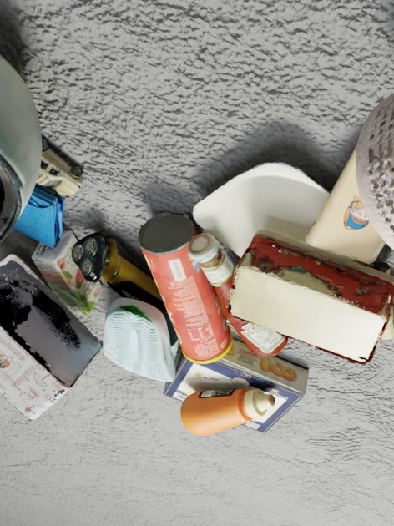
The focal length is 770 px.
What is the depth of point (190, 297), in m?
0.92
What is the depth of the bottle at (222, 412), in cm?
111.5
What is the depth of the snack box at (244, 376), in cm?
116.1
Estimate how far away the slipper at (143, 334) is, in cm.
105.5
